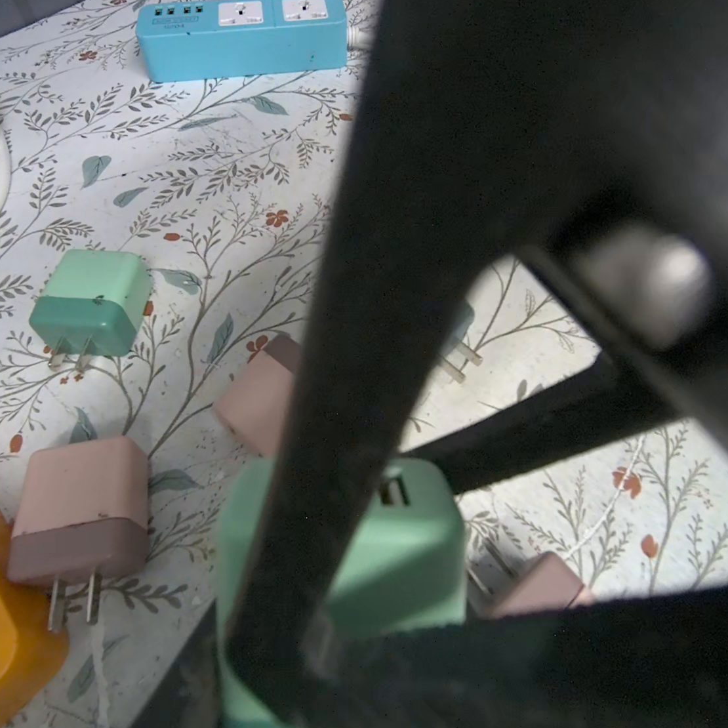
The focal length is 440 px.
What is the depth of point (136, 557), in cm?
16.7
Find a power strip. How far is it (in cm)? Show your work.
Position in the image: (261, 35)
Endpoints: (140, 44), (346, 29)
Size in the image = √((346 - 140)² + (44 - 29)²) = 207 px
Physical size ≈ 15.6 cm
Depth = focal length · physical size / size in the image = 440 · 15.6 / 207 = 33.2 cm
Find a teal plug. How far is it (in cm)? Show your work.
Position in the image: (90, 305)
Endpoints: (72, 352), (112, 252)
Size in the image = √((112 - 72)² + (352 - 252)²) = 108 px
Physical size ≈ 5.1 cm
Depth = focal length · physical size / size in the image = 440 · 5.1 / 108 = 20.8 cm
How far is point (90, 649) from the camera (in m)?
0.164
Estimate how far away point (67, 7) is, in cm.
41.3
